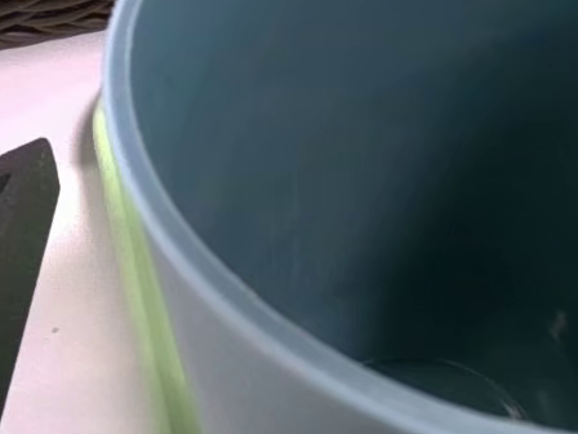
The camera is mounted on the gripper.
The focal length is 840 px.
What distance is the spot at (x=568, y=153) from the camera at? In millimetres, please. 117 mm
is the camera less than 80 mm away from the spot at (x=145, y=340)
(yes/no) no
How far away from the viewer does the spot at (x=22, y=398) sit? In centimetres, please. 16.8 cm
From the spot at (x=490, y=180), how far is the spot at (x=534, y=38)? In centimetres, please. 2.7 cm
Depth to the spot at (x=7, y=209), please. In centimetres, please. 10.2 cm
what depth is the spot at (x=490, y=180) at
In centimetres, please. 12.8 cm
